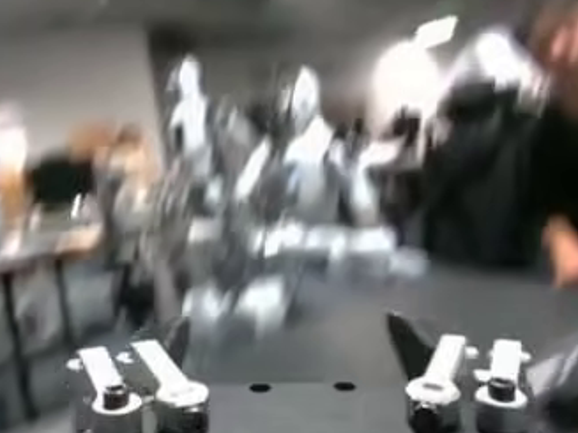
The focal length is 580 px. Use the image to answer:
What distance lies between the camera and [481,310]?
0.80m

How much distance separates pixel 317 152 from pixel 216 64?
15.826ft

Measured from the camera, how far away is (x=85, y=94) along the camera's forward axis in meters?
6.64

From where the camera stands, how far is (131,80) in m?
6.88

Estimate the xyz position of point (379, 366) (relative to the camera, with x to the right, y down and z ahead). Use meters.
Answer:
(0.101, 0.169, 0.669)

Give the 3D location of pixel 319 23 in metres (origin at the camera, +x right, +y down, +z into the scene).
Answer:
(0.324, -2.101, 6.267)

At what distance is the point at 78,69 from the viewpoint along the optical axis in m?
6.61

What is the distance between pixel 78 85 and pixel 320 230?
533.2 centimetres

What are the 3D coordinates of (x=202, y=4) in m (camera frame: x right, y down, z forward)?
(-0.972, -2.370, 6.363)

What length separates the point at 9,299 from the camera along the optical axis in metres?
2.21

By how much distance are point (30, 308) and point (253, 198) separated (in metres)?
1.79

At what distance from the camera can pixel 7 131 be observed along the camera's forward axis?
630.2 centimetres

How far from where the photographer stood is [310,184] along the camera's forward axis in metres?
2.14

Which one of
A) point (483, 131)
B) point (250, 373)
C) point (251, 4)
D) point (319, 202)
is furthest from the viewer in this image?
point (251, 4)

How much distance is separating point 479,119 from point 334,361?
2.15 m

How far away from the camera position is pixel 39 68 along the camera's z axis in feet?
21.14

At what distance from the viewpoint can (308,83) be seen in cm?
217.0

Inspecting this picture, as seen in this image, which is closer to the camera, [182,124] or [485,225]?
[485,225]

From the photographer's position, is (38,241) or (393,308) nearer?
(393,308)

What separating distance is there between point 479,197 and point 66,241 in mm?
1751

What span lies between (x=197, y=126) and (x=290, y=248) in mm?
1353

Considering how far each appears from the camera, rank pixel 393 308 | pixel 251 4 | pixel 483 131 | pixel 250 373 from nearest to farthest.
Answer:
pixel 250 373 < pixel 393 308 < pixel 483 131 < pixel 251 4
